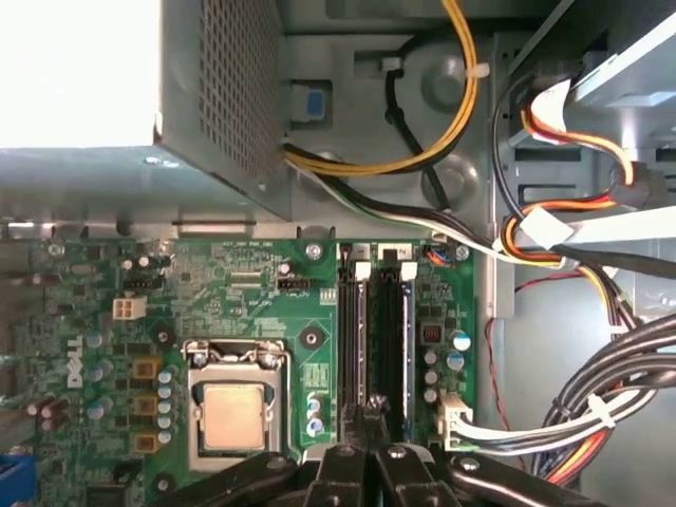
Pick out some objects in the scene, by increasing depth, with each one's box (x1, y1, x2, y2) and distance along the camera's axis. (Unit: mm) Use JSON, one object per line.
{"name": "yellow cable", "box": [521, 110, 634, 186], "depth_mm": 136}
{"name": "black cable bundle", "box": [531, 314, 676, 483], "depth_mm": 148}
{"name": "white power connector", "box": [437, 392, 473, 451], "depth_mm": 185}
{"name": "yellow cable", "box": [286, 0, 478, 176], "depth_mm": 191}
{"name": "white power connector", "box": [112, 296, 147, 320], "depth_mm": 200}
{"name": "green motherboard", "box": [3, 239, 475, 507], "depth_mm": 204}
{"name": "thin red cable", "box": [484, 273, 582, 470], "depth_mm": 212}

